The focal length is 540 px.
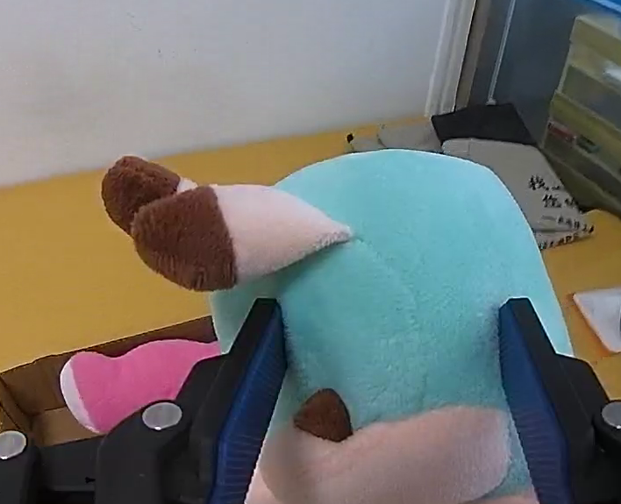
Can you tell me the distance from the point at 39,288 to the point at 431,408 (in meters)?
0.665

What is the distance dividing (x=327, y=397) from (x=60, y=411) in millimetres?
496

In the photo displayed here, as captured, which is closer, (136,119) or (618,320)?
(618,320)

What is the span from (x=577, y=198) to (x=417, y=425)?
99.1 centimetres

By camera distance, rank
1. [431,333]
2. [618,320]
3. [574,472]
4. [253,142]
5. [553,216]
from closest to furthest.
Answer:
[574,472], [431,333], [618,320], [553,216], [253,142]

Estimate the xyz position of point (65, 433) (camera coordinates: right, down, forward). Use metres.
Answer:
(-0.252, 0.190, 0.491)

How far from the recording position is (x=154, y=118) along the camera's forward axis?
848 mm

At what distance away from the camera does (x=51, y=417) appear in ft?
1.643

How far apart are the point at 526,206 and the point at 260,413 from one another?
78.6 centimetres

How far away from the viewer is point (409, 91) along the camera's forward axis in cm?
104.3

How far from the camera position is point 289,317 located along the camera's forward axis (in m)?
0.117

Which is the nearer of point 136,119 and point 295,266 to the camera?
point 295,266

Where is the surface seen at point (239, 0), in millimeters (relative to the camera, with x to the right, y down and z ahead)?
(-120, -386, 773)

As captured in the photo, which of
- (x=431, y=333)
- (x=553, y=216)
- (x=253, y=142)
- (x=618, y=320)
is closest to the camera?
(x=431, y=333)

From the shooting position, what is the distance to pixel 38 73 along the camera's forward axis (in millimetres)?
708

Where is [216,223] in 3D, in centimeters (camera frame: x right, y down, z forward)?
(-1.8, -0.5, 10.4)

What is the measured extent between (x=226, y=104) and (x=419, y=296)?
83.7cm

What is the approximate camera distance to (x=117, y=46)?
0.739 m

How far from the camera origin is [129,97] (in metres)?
0.803

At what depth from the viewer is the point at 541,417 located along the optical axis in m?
0.081

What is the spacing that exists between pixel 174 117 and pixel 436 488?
84.6 cm

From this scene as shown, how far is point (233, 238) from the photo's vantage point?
0.105 meters

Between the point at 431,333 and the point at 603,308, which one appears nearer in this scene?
the point at 431,333
